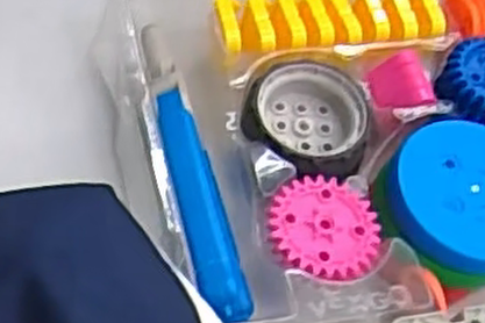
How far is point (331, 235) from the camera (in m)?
0.32
